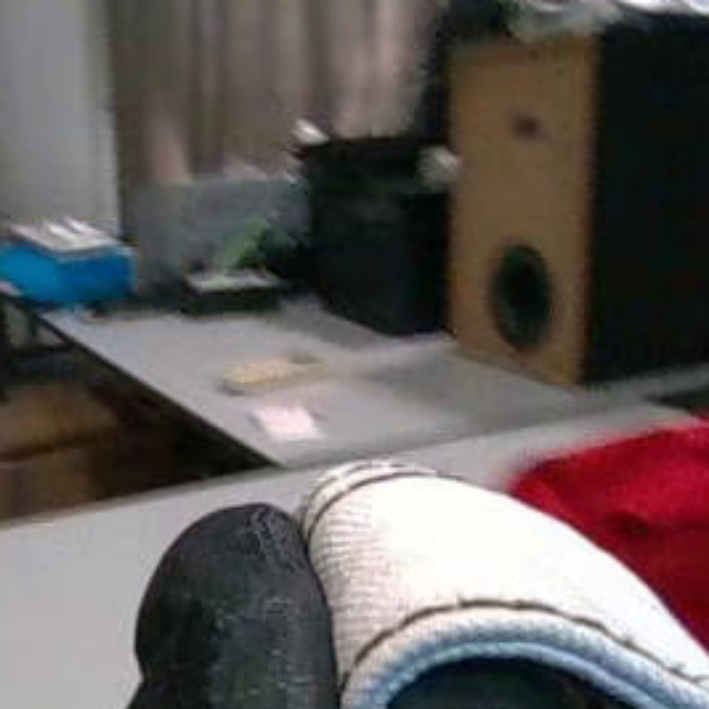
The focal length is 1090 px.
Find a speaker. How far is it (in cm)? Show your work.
Pixel: (646, 195)
Edge pixels: (626, 27), (626, 375)
Span in the image = 375 − 27 = 348 px
Real span ≈ 29.0 cm
Distance from the camera = focal length × real span ÷ span in the image = 1090 × 29.0 ÷ 348 = 90.8 cm
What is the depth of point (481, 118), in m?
1.042
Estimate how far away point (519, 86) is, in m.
0.978
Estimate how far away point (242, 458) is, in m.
0.904
